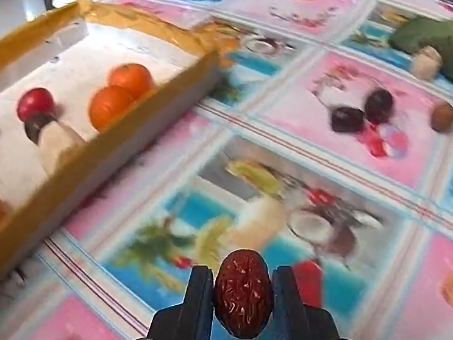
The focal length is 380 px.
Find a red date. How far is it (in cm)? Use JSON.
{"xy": [242, 289], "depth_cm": 11.4}
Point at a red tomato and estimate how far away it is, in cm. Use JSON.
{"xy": [35, 101], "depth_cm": 25.5}
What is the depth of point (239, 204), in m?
0.22
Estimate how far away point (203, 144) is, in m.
0.25
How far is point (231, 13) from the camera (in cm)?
39.5
